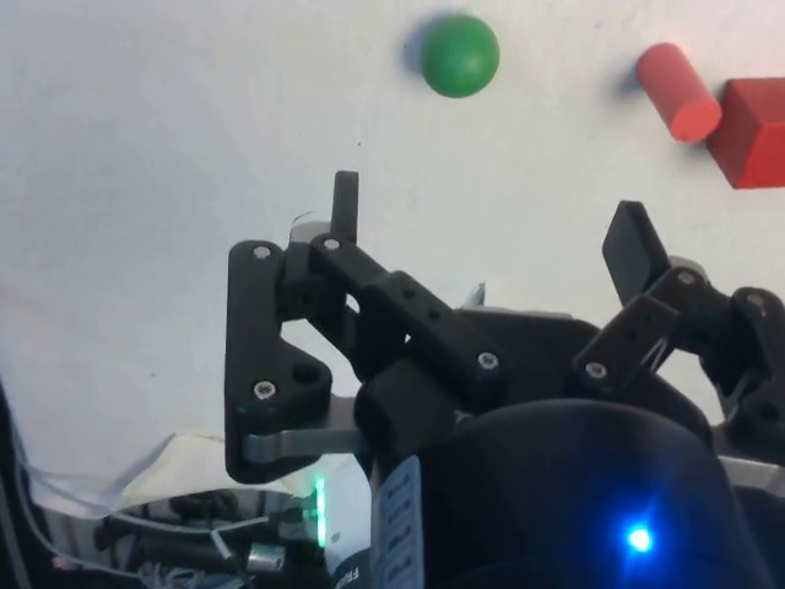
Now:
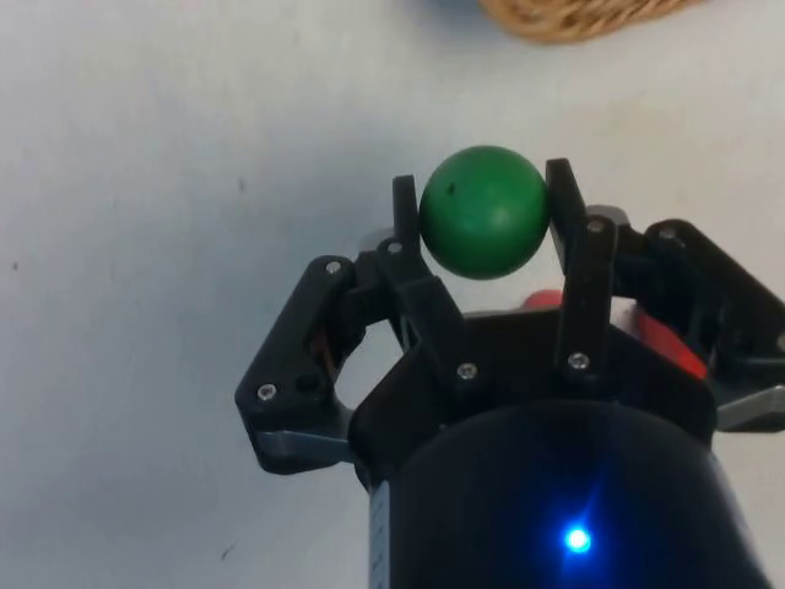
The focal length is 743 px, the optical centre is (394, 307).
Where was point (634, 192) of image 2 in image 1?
out of view
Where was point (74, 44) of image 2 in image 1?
out of view
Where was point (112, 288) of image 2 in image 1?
out of view
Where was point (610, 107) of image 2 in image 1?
out of view
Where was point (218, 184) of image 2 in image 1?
out of view
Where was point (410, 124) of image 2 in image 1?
out of view
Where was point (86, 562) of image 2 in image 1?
[175, 192]
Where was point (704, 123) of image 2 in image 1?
out of view
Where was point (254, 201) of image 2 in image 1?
out of view
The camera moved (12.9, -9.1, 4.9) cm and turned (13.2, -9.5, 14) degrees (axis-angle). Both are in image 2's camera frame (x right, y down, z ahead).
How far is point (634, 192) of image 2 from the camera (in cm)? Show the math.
Same point in image 1: out of view, so can't triangulate
Depth by eye ≈ 37.1 cm
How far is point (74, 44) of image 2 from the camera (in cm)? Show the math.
Same point in image 1: out of view, so can't triangulate
Depth by eye ≈ 30.6 cm
